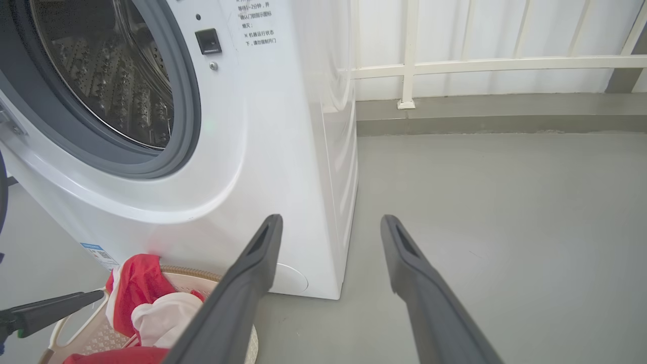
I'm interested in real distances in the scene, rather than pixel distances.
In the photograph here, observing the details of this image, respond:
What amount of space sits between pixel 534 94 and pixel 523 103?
0.405 feet

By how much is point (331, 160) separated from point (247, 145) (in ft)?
0.40

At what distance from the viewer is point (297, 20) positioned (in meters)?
0.21

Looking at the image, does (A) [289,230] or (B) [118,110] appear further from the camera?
(B) [118,110]

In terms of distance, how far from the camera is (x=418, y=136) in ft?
3.38

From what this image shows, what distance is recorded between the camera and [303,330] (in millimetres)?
473

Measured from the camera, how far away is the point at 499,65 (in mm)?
939

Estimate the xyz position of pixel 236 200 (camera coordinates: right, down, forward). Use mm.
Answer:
(-121, -2, 355)

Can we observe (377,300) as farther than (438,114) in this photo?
No

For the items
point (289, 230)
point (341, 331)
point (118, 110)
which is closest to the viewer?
point (289, 230)

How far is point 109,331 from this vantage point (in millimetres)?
429

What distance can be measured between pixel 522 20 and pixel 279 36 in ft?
3.66

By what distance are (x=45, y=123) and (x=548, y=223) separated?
3.338 ft

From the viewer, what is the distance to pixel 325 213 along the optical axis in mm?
346

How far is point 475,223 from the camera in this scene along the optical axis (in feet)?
2.04

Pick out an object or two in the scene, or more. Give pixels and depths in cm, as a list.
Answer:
- grey seal (189, 126): 31.3 cm

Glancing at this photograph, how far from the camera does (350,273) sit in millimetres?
556

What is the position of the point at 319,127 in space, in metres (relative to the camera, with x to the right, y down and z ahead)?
(-0.003, -0.089, 0.296)
